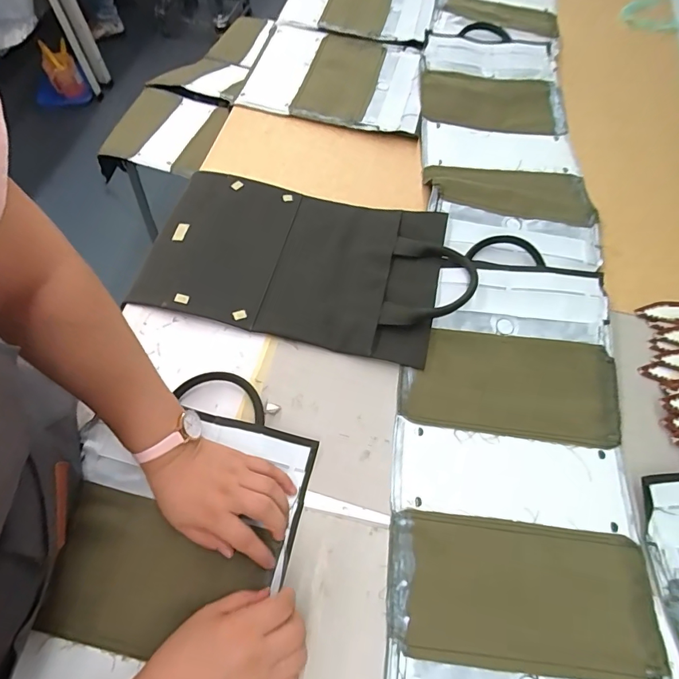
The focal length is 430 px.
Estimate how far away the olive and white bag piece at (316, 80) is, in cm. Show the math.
Opposite edges: (248, 76), (420, 109)
Actual size: about 30.9 cm
Size in pixels = sqrt((420 - 248)^2 + (109 - 76)^2) = 175 px
Distance from the camera = focal length * actual size / size in pixels = 430 * 30.9 / 175 = 75.9 cm
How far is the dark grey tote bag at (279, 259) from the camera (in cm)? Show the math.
Opposite edges: (158, 234), (471, 297)
Actual size: about 41.1 cm
Size in pixels = sqrt((471 - 158)^2 + (297 - 234)^2) = 319 px
Distance from the camera = focal length * actual size / size in pixels = 430 * 41.1 / 319 = 55.4 cm
